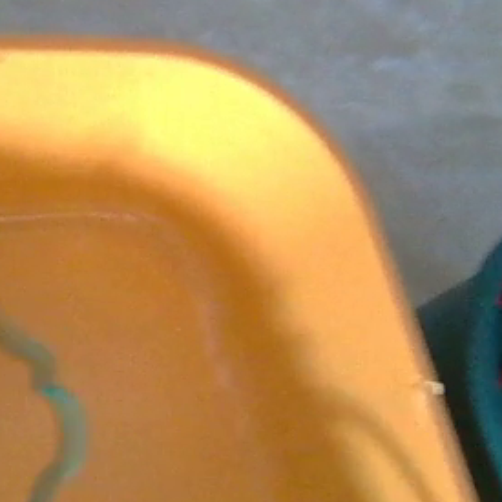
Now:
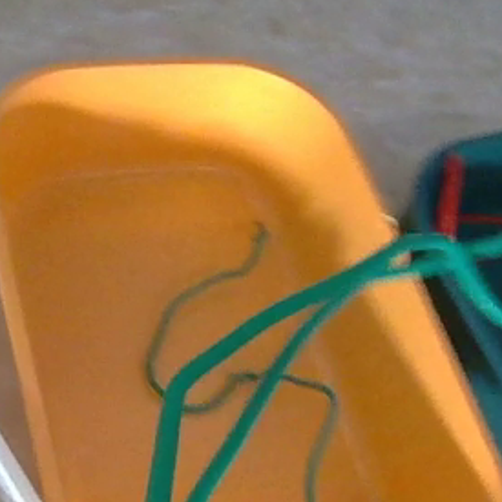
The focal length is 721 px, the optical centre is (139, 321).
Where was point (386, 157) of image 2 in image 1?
[391, 189]
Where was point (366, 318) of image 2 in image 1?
out of view
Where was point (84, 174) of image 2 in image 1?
out of view
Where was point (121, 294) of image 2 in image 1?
out of view
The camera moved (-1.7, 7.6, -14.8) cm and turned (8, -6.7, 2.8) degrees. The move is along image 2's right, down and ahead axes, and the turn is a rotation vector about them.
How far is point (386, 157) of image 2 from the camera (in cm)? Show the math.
In image 1: (391, 189)
Lens distortion: small
Corrected for the turn = (391, 189) rotated by (-8, 6.7, -2.8) degrees = (480, 273)
Disparity in y = 273 − 157 = 116 px
Pixels from centre = 273 − 321 = -48 px
Depth = (focal length × move down − pixels from centre × move ahead) ÷ disparity = (721 × 7.6 − (-48) × (-14.8)) ÷ 116 = (5479.6 − 710.4) ÷ 116 = 4769.2 ÷ 116 = 41.1 cm
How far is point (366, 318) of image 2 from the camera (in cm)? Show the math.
In image 1: out of view, so can't triangulate
Estimated depth ≈ 31.2 cm
